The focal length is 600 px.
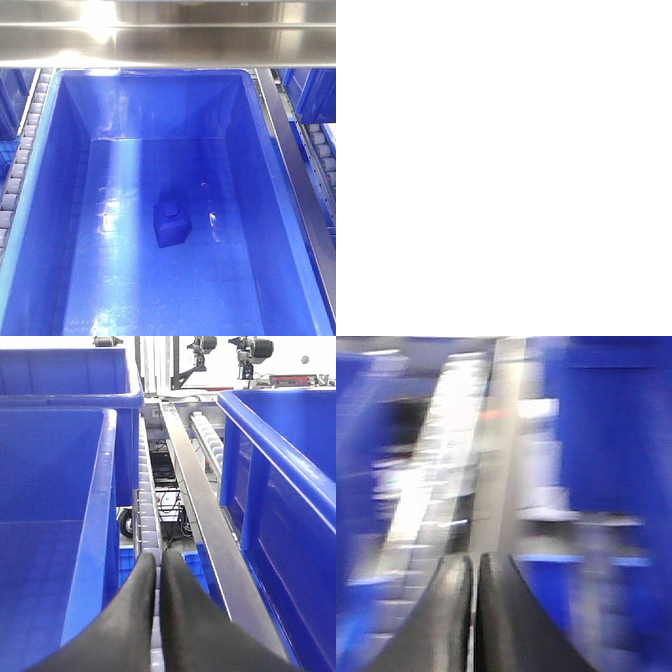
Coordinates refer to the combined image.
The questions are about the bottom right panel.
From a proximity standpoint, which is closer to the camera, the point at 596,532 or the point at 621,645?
the point at 621,645

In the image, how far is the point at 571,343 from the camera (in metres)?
0.510

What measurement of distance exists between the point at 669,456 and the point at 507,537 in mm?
202

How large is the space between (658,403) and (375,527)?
0.254 metres

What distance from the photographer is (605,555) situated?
530 millimetres

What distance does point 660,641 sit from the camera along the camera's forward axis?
16.06 inches

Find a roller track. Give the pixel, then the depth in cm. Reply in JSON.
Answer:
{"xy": [435, 469], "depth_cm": 62.5}

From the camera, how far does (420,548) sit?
516 mm

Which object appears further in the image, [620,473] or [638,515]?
[620,473]

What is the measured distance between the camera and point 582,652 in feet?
1.451

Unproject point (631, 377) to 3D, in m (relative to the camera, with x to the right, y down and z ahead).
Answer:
(0.108, -0.107, 0.512)

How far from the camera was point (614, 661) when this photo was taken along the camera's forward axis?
1.495 ft

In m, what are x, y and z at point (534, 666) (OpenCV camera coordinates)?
(0.004, 0.022, 0.083)

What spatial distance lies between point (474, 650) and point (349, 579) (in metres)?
0.362

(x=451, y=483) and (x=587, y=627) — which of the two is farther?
(x=451, y=483)

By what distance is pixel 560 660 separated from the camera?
0.283ft

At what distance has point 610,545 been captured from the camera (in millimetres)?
540

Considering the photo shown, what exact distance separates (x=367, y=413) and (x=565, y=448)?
19.8cm
